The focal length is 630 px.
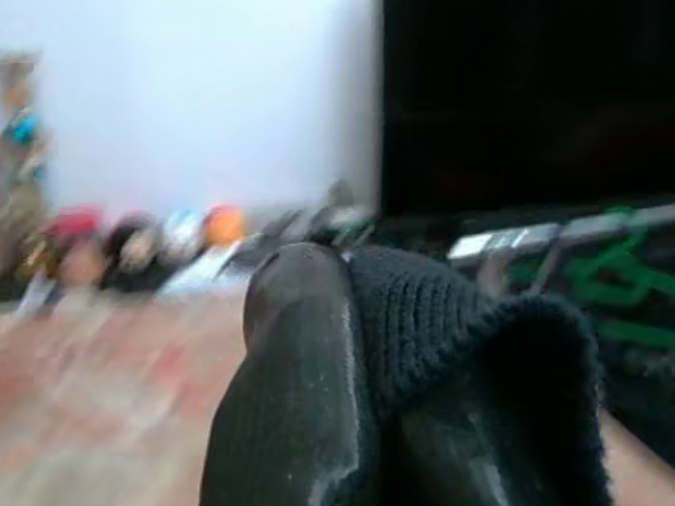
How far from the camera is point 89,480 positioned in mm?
442

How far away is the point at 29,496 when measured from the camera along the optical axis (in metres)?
0.43

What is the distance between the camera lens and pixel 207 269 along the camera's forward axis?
122.8 cm

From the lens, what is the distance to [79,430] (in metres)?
0.50

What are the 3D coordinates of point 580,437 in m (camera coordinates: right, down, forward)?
(0.024, 0.018, 0.062)

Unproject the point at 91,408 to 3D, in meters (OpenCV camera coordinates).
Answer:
(-0.211, 0.133, 0.527)

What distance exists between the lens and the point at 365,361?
0.212 feet

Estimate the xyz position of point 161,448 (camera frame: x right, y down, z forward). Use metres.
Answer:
(-0.136, 0.151, 0.480)

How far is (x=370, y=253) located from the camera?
0.291ft

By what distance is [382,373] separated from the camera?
2.48 inches

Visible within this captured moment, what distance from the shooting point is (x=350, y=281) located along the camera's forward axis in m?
0.08

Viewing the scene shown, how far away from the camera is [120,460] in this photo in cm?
46.5
